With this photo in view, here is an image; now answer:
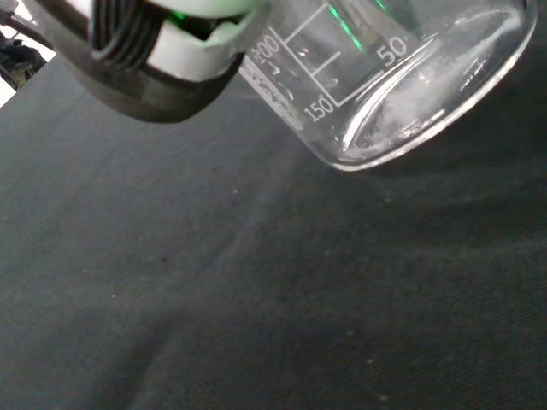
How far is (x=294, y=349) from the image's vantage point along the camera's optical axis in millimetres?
116

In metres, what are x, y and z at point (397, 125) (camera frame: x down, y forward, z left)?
(-0.021, 0.138, -0.032)

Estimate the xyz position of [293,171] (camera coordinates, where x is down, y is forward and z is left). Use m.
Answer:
(-0.011, 0.164, -0.006)

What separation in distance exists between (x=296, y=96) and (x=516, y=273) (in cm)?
7.4

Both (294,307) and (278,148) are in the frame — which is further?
(278,148)

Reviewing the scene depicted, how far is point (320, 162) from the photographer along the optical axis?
15.9 cm

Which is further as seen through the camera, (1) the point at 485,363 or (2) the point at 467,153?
(2) the point at 467,153

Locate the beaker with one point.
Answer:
(393,81)

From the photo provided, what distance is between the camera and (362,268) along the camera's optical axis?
0.394 ft

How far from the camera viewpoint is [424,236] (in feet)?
0.382

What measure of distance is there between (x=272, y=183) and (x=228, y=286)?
0.039 metres

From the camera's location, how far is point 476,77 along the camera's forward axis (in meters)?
0.130

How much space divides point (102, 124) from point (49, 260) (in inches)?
4.80

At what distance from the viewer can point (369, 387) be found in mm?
99

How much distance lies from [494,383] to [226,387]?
0.059 meters

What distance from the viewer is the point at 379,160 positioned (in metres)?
0.141

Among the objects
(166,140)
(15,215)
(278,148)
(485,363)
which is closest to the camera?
(485,363)

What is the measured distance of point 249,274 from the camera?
142mm
